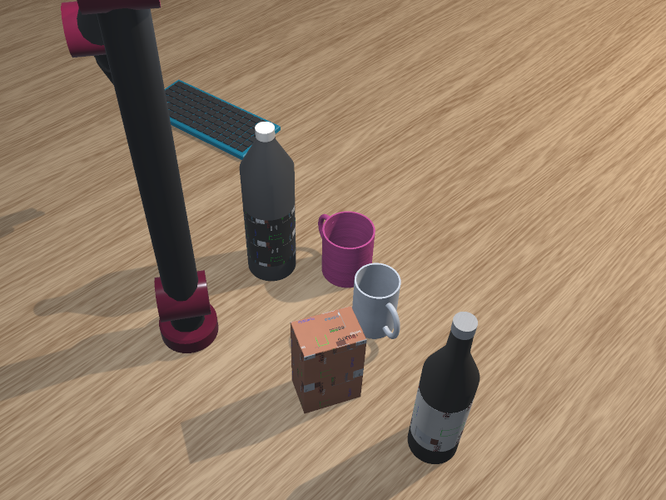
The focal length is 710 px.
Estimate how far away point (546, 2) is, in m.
1.987
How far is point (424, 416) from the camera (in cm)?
96.7
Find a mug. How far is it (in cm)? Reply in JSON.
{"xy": [345, 235], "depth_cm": 129.4}
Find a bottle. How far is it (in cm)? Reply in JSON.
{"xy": [269, 206], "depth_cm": 113.5}
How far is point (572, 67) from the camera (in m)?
1.768
